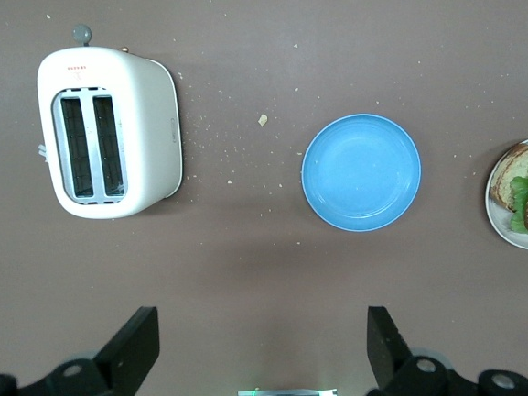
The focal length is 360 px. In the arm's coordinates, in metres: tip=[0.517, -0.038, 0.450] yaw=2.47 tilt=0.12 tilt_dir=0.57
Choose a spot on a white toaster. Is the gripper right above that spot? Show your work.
White toaster: pixel (107, 100)
Where the gripper would land: (291, 161)
Error right in the picture ≈ -0.238 m
Error up in the picture ≈ 0.108 m
Picture right, in the arm's axes = (cos(yaw), sin(yaw)) = (cos(2.47), sin(2.47)) = (-0.783, 0.622)
Picture up, in the arm's axes = (-sin(yaw), cos(yaw)) = (-0.622, -0.783)
Move = error right * picture right + error up * picture up = -0.238 * (-0.783, 0.622) + 0.108 * (-0.622, -0.783) = (0.119, -0.233) m
Target = tip + move = (0.517, -0.038) + (0.119, -0.233) = (0.636, -0.271) m
Length of the move = sqrt(0.119^2 + (-0.233)^2) = 0.262 m
Lined up (within 0.02 m)? 0.262 >= 0.02, so no
